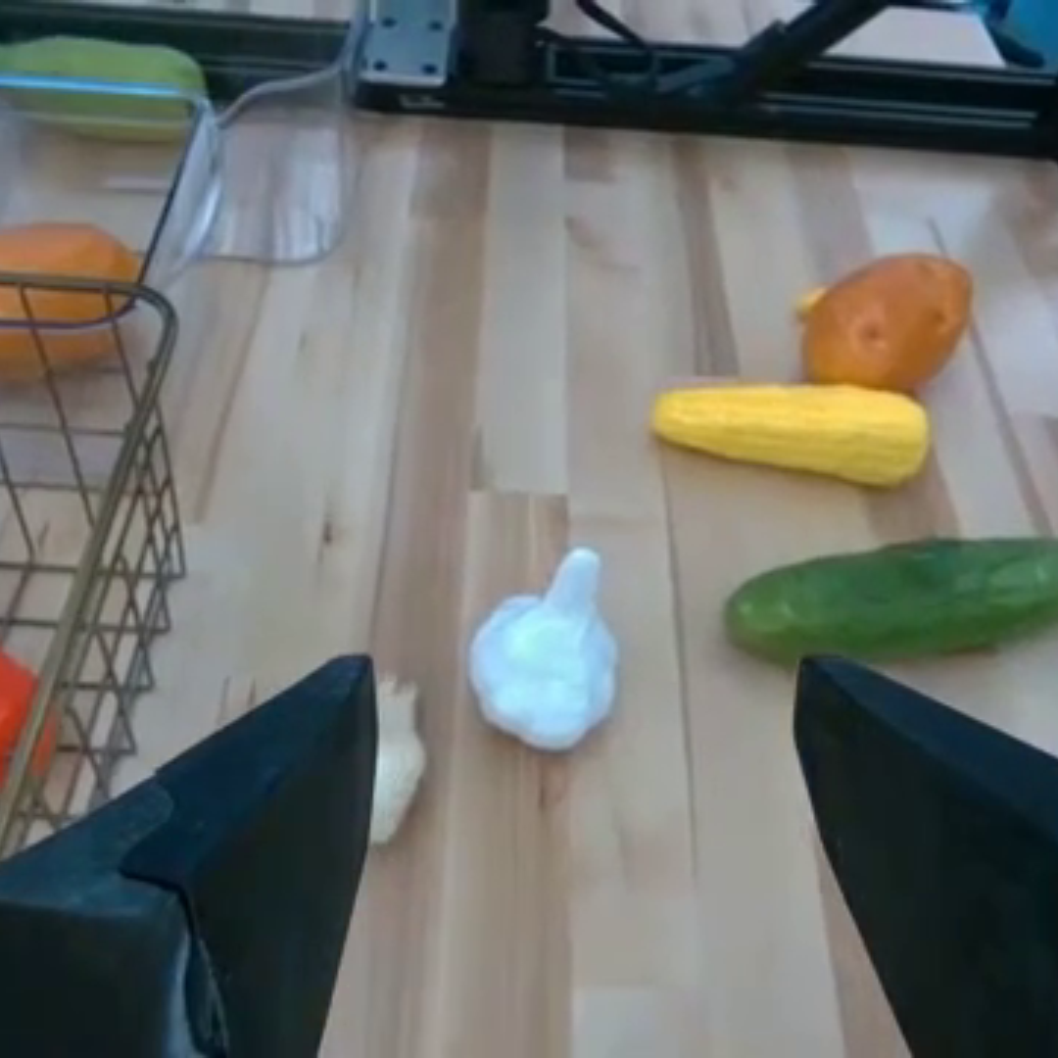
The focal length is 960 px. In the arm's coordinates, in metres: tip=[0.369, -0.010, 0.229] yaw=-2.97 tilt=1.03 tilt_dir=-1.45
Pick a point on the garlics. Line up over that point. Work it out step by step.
Garlics: at (545, 662)
Going straight down, the gripper lands: below the picture
Gap right in the picture ≈ 0.019 m
Gap up in the picture ≈ 0.121 m
Picture right, in the arm's axes = (cos(yaw), sin(yaw)) = (cos(-2.97), sin(-2.97)) = (-0.985, -0.171)
Picture up, in the arm's axes = (-sin(yaw), cos(yaw)) = (0.171, -0.985)
Move = gap right × picture right + gap up × picture up = 0.019 × (-0.985, -0.171) + 0.121 × (0.171, -0.985) = (0.002, -0.122) m
Goal = tip + move = (0.369, -0.010) + (0.002, -0.122) = (0.371, -0.132) m
Length of the move = √(0.002² + (-0.122)²) = 0.122 m
Lined up to begin with (within 0.02 m)? 0.122 ≥ 0.02, so no
